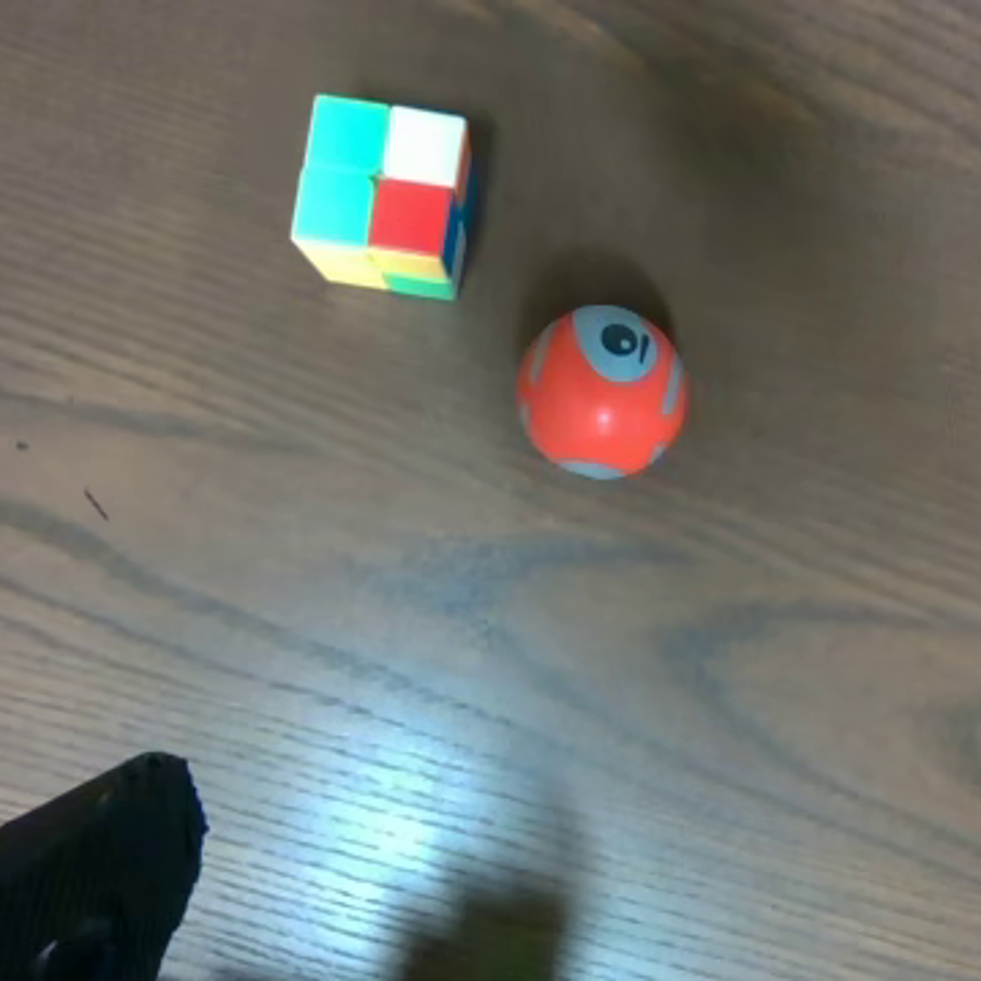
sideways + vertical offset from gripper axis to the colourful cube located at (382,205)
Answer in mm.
You'd move 71 millimetres to the left and 29 millimetres up.
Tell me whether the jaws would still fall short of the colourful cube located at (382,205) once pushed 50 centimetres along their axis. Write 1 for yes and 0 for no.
0
